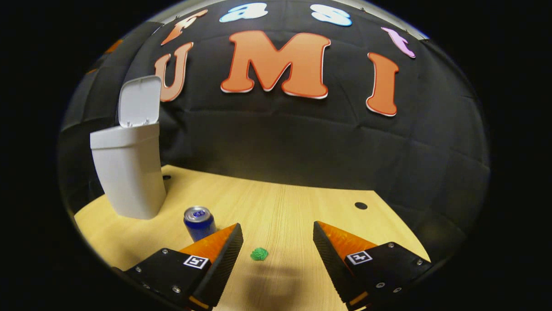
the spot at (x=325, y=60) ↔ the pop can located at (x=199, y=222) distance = 584 mm
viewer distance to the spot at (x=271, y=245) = 266 mm
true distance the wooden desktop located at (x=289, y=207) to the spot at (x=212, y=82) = 549 mm
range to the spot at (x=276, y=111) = 454 mm
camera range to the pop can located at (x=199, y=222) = 197 mm
